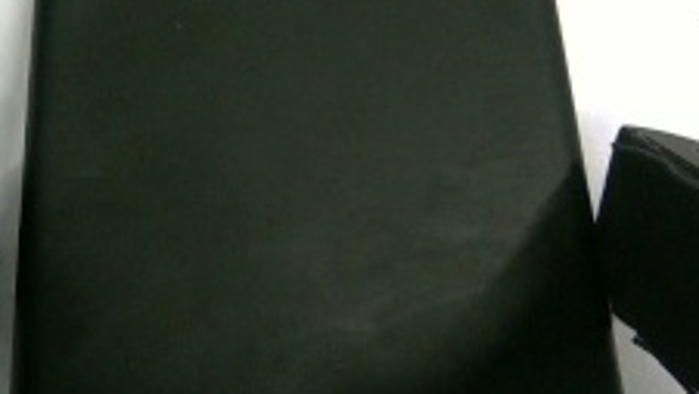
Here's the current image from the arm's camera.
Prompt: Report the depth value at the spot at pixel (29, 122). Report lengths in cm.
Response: 8.3 cm.

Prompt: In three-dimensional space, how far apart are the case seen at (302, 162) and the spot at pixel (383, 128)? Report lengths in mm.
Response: 11 mm.

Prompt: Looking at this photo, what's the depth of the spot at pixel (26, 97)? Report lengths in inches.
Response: 3.7 in.

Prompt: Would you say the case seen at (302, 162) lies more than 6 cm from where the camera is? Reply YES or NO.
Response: YES.

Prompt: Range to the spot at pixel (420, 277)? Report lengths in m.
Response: 0.085 m.

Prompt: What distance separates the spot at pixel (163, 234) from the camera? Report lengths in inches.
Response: 3.2 in.

